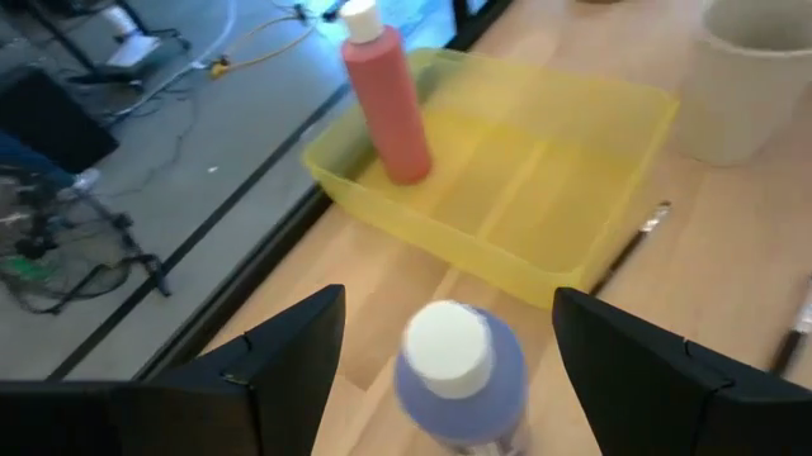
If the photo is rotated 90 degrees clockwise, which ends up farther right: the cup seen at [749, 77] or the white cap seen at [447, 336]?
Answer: the cup
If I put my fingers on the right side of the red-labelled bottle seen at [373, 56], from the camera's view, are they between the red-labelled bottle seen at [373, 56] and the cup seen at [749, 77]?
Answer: yes
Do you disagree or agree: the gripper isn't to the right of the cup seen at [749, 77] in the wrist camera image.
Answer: agree
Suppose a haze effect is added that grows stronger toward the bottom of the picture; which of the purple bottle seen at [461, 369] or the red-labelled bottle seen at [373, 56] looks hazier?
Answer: the purple bottle
